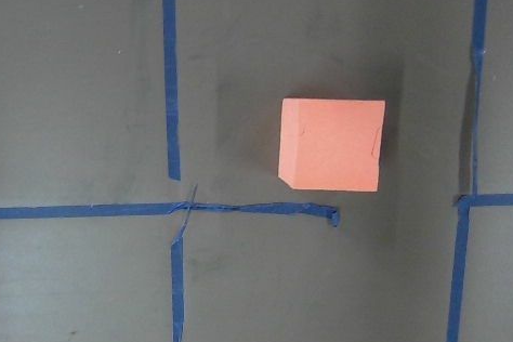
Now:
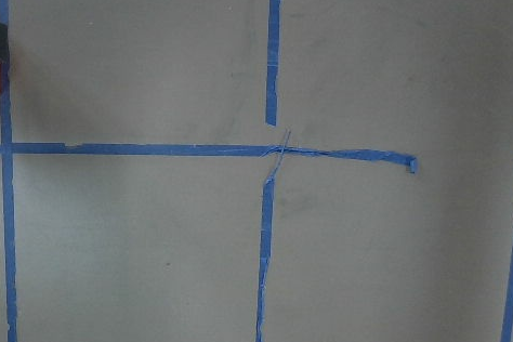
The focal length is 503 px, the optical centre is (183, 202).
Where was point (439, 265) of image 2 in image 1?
[371, 323]
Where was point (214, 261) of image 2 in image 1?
[124, 328]
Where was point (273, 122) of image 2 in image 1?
[177, 177]
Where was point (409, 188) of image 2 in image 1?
[333, 242]
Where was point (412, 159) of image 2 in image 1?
[334, 211]
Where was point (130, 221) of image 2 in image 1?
[29, 289]
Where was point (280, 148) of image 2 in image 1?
[187, 205]
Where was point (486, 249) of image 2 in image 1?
[422, 304]
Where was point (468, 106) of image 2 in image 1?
[394, 150]
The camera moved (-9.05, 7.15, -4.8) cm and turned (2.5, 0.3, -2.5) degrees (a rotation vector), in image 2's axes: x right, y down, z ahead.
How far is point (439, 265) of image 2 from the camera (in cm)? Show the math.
Match in image 1: (371, 323)
Lens distortion: small
Without the rotation = (371, 323) rotated by (-2.5, -0.3, 2.5) degrees = (364, 354)
Shift in y = 354 - 265 = 89 px
Pixels from centre = 354 - 202 = 152 px
Depth = (focal length * move down - pixels from centre * move ahead) / shift = (503 * 7.15 - 152 * (-4.8)) / 89 = (3596.45 - (-729.6)) / 89 = 4326.05 / 89 = 48.6 cm
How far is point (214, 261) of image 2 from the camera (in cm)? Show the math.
Match in image 1: (124, 328)
Lens distortion: small
Without the rotation = (124, 328) rotated by (-2.5, -0.3, 2.5) degrees = (115, 349)
Shift in x = 115 - 214 = -99 px
Pixels from centre = 115 - 183 = -68 px
Depth = (focal length * move right - pixels from centre * move ahead) / shift = (503 * (-9.05) - (-68) * (-4.8)) / (-99) = (-4552.15 - 326.4) / (-99) = -4878.55 / (-99) = 49.3 cm
